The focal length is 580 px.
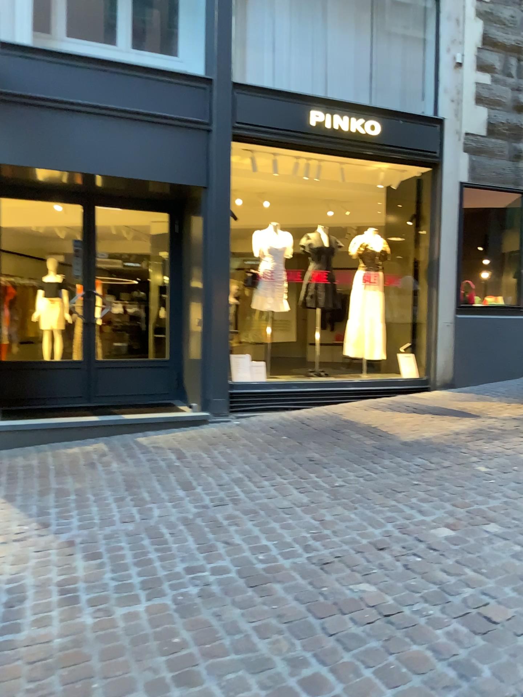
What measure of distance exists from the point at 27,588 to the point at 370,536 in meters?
1.53

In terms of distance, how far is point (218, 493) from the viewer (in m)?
3.52

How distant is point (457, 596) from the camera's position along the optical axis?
214cm

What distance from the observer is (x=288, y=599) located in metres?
2.19

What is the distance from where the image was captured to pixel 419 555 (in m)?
2.51

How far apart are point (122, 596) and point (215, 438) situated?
2680 mm

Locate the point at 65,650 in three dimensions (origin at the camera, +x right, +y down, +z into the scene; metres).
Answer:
(-0.65, 1.03, 1.94)

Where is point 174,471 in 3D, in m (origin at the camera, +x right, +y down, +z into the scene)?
(-0.60, 0.90, 4.02)

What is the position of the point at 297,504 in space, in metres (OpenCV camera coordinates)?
(0.21, 0.92, 3.26)

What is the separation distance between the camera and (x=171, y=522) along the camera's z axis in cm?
305

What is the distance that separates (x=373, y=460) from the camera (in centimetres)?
405

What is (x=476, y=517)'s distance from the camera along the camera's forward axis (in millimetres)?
2873

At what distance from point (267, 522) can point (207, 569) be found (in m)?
0.58

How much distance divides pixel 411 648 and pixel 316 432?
3124mm

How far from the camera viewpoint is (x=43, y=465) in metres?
4.24

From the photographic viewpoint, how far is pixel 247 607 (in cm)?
215
